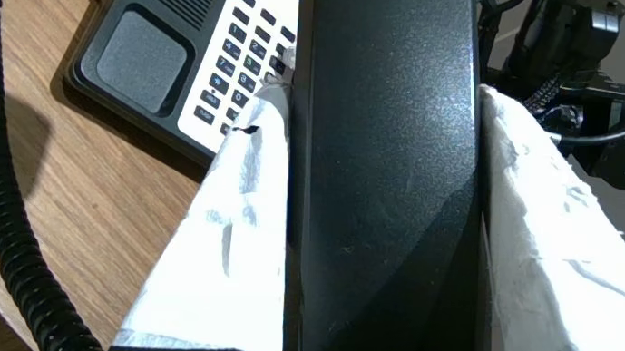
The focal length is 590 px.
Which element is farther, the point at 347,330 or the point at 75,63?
the point at 75,63

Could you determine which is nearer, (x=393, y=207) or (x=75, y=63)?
(x=393, y=207)

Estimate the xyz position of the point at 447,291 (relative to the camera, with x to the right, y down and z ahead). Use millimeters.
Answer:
(21, 18, 93)

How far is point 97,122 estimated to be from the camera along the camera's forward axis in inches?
14.44

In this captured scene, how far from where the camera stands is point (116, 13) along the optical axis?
14.26 inches

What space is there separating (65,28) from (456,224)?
0.340 m

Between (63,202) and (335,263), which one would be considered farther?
(63,202)

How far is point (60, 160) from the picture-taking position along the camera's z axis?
13.67 inches

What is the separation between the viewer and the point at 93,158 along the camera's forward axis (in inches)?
14.29

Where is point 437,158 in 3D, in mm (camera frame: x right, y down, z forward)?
(21, -3, 98)

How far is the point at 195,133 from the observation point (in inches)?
15.22

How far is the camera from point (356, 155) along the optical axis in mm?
98

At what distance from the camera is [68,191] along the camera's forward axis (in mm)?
347

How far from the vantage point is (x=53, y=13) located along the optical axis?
1.196 feet

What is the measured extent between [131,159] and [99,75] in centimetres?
5.8

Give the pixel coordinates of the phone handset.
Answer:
(385, 71)

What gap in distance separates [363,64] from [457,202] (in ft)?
0.094

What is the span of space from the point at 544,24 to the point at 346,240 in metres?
0.333
